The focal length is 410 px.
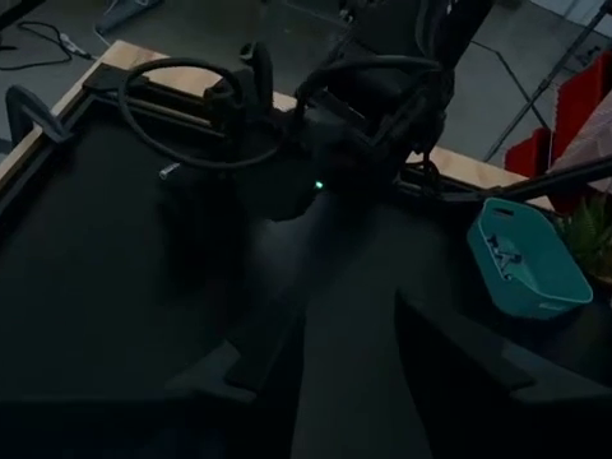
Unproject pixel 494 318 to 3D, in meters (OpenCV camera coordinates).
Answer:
(0.220, 0.104, 0.479)

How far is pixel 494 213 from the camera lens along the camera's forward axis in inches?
21.44

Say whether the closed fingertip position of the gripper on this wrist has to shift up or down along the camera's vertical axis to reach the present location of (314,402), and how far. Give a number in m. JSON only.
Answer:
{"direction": "down", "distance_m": 0.124}

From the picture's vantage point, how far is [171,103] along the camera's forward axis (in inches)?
21.13

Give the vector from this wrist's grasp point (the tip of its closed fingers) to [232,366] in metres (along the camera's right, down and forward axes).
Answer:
(-0.023, 0.001, -0.045)

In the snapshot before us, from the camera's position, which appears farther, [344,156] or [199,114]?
[199,114]

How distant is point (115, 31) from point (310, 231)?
2217mm

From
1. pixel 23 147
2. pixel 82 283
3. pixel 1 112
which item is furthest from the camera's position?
pixel 1 112

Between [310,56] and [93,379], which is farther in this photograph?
[310,56]

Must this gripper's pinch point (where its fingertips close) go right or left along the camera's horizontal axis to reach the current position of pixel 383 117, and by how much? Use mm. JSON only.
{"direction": "right", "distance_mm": 51}

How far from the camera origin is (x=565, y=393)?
5.5cm

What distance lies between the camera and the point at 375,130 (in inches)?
13.25

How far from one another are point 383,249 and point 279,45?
8.137 feet

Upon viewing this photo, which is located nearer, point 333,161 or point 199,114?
point 333,161

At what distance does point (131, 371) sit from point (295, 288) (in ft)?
0.55

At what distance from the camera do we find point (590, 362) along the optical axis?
1.576ft

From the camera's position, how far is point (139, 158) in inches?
18.39

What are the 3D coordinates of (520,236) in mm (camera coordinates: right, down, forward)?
(294, 10, 561)

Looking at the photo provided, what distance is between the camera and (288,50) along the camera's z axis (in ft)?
8.65

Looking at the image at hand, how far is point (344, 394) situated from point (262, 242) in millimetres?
175

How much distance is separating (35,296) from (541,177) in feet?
1.93

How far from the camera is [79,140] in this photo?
0.46 m

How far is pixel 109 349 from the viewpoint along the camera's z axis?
319 millimetres

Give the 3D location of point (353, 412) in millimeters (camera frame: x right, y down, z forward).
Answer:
(41, 156, 349)

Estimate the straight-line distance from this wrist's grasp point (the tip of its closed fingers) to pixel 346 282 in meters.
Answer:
0.34

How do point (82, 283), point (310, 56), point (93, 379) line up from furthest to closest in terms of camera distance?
point (310, 56)
point (82, 283)
point (93, 379)

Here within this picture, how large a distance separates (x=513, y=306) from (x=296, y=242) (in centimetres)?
26.0
